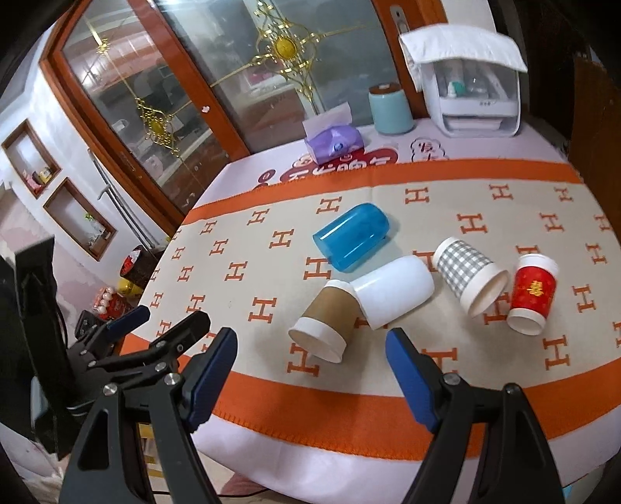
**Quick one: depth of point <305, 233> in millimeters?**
436 millimeters

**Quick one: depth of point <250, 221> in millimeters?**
533 millimeters

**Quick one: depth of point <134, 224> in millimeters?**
1240 millimeters

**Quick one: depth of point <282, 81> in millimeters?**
587 millimeters

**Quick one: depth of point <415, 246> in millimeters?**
332 millimeters

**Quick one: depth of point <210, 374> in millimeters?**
86 millimeters

